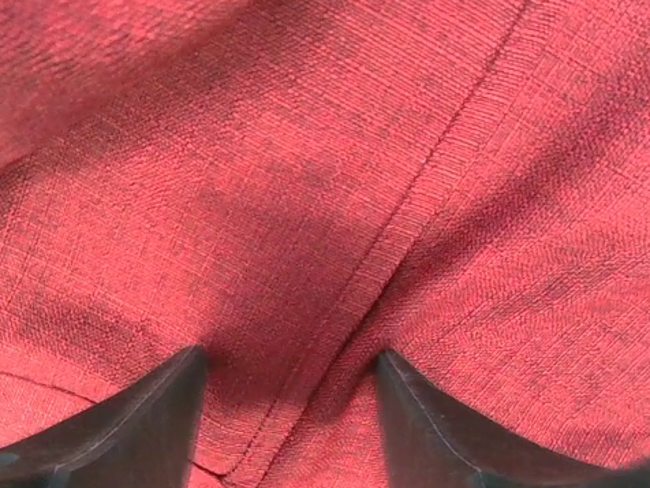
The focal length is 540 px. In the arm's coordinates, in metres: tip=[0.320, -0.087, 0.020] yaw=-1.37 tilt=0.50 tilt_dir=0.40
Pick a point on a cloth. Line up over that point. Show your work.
Cloth: at (305, 166)
Spot straight below the gripper: (291, 352)
Error right in the image ≈ 0.005 m
Error up in the image ≈ 0.053 m
Image right, in the arm's axes = (cos(yaw), sin(yaw)) = (cos(-1.37), sin(-1.37)) = (0.199, -0.980)
Image up, in the arm's axes = (-sin(yaw), cos(yaw)) = (0.980, 0.199)
Move = error right × image right + error up × image up = 0.005 × (0.199, -0.980) + 0.053 × (0.980, 0.199) = (0.053, 0.006) m
Goal = tip + move = (0.320, -0.087) + (0.053, 0.006) = (0.373, -0.081) m
Length of the move = √(0.053² + 0.006²) = 0.053 m
Already lined up (within 0.02 m)? 0.053 ≥ 0.02, so no
